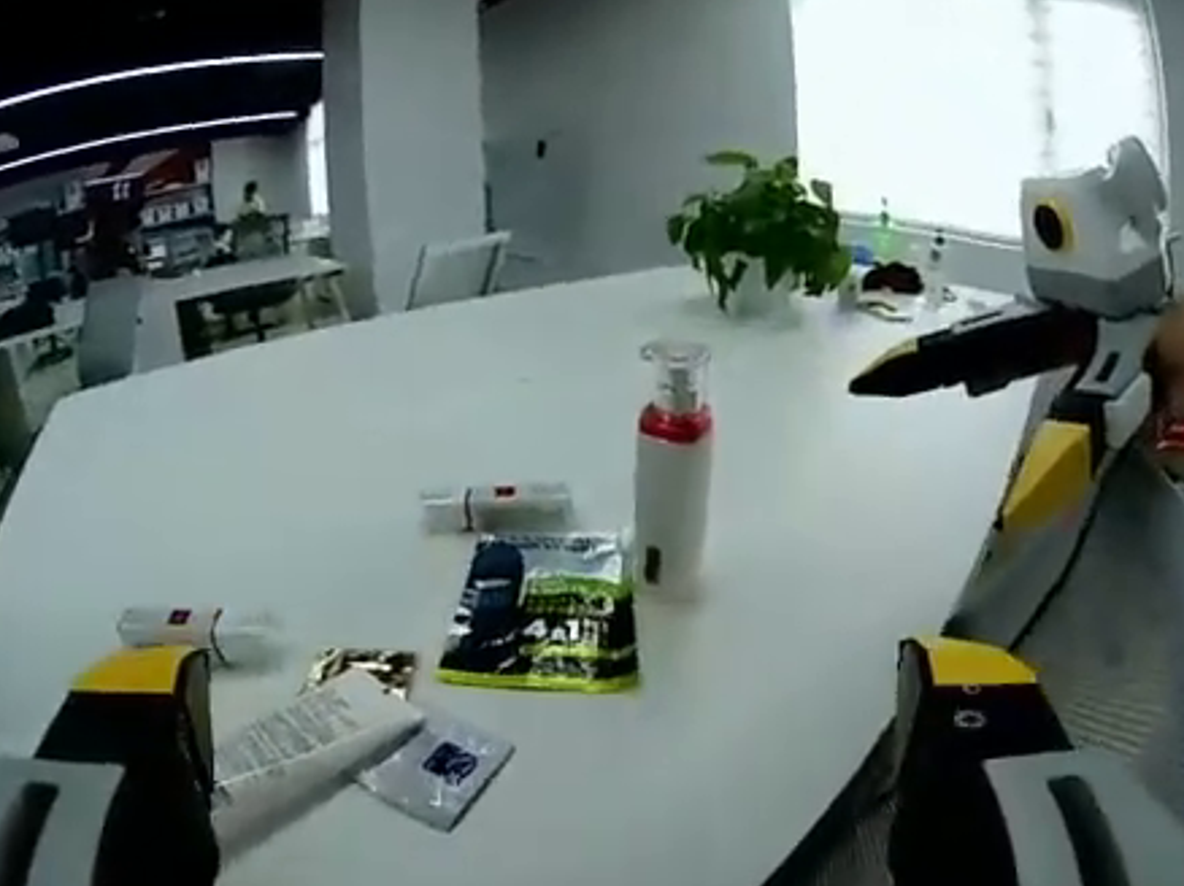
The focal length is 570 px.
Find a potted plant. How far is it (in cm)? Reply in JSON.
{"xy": [763, 222], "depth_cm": 100.2}
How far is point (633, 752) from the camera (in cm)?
24.5
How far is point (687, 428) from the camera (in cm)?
31.5
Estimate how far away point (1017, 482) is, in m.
0.14
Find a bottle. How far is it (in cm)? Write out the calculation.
Pixel: (674, 452)
Opposite edges: (635, 466), (708, 470)
Apparent size = √((708 − 635)² + (470 − 466)²) = 73 px
Real size ≈ 4.3 cm
Distance = focal length × real size ÷ apparent size = 570 × 4.3 ÷ 73 = 33.6 cm
